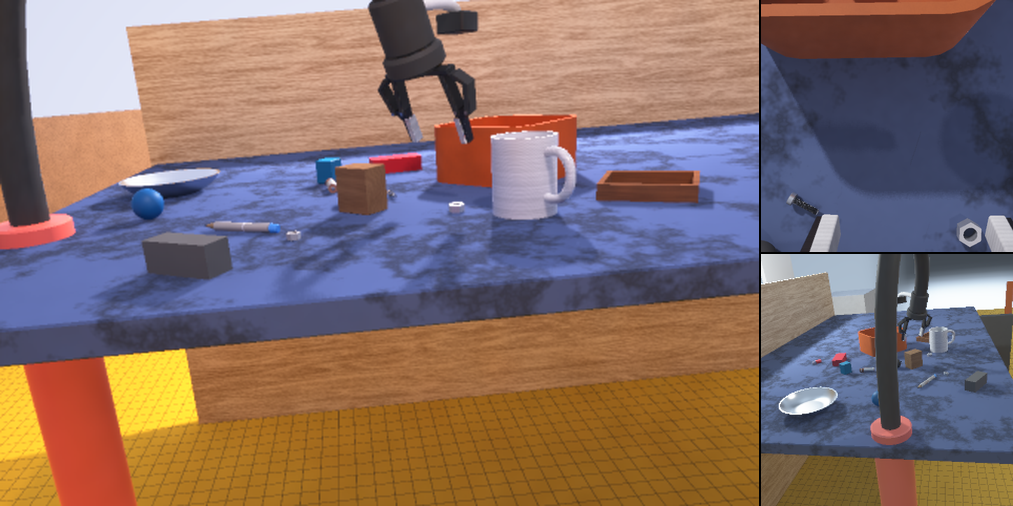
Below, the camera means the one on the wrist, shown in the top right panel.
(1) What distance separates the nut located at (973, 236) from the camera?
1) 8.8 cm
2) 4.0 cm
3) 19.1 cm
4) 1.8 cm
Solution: 3
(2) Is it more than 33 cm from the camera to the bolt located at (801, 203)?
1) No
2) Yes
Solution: 1
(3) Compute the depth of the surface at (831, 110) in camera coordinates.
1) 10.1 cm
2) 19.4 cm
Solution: 2
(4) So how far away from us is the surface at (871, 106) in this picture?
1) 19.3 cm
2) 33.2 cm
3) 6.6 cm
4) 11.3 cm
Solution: 1
